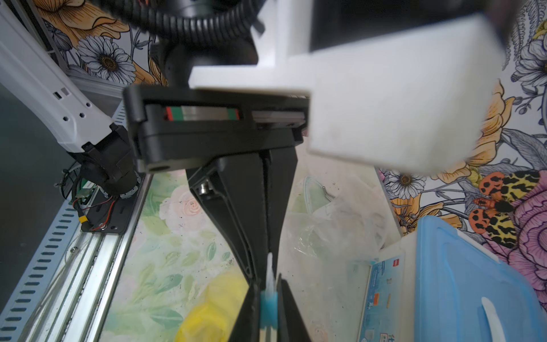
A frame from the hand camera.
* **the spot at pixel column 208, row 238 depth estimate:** 0.415 m
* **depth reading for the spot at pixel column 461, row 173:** 0.509 m
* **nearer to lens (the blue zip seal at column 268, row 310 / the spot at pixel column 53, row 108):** the blue zip seal at column 268, row 310
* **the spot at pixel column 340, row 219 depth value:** 0.553 m
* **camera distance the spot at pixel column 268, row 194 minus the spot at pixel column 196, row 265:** -0.275 m
